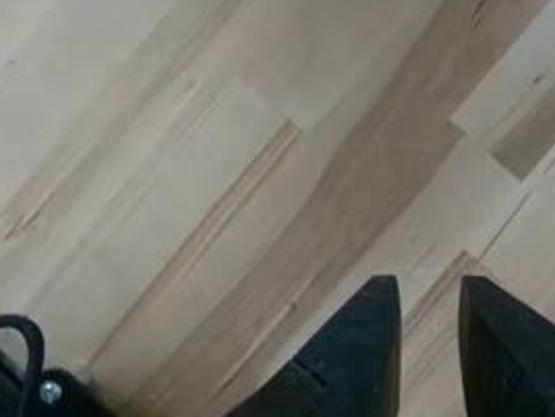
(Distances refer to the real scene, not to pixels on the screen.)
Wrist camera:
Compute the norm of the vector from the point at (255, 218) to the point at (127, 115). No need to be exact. 78 millimetres
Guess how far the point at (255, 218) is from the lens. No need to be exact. 314 millimetres
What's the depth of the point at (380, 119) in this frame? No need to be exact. 302 millimetres
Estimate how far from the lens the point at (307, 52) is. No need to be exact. 309 millimetres
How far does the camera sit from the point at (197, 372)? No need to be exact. 320 millimetres
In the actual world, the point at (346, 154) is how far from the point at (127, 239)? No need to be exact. 110 millimetres
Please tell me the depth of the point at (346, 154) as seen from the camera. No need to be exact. 305 millimetres
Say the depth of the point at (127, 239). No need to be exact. 326 millimetres
